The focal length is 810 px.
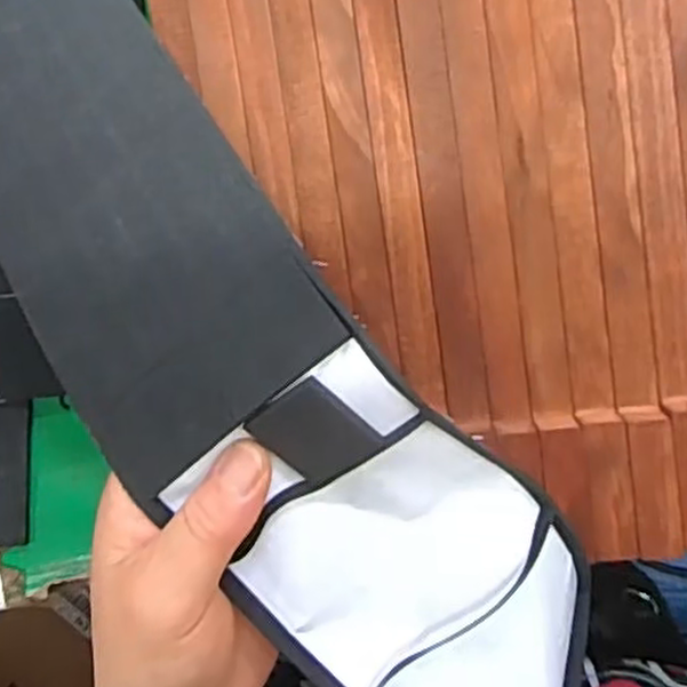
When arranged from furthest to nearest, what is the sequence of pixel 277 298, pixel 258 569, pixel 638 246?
1. pixel 638 246
2. pixel 258 569
3. pixel 277 298

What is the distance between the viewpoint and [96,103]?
0.911ft

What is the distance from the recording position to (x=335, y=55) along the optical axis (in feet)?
0.95

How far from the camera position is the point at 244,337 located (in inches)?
9.73

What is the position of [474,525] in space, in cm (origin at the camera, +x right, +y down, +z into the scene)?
(4.2, 5.9, 28.0)

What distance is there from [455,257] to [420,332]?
0.102 feet

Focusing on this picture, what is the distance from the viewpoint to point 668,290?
11.99 inches

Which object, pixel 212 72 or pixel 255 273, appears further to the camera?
pixel 212 72

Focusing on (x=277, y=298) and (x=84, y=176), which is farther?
(x=84, y=176)

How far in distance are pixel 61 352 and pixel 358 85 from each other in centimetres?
14.4

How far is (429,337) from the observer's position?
312 millimetres

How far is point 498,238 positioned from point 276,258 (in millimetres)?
96

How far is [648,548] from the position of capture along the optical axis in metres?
0.31

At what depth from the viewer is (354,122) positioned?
0.29 metres

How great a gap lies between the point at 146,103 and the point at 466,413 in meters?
0.17

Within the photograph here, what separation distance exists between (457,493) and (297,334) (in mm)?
80

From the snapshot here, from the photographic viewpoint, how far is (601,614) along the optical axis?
1.490 ft

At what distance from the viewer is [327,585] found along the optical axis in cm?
27.9

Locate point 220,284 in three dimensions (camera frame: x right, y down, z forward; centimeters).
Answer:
(-3.9, -1.9, 25.0)

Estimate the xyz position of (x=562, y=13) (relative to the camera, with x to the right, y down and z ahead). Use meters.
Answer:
(0.077, -0.117, 0.283)

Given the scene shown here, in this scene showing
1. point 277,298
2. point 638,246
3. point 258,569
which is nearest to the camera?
point 277,298

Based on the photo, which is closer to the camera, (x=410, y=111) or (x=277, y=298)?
(x=277, y=298)

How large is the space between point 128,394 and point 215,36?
0.446 ft
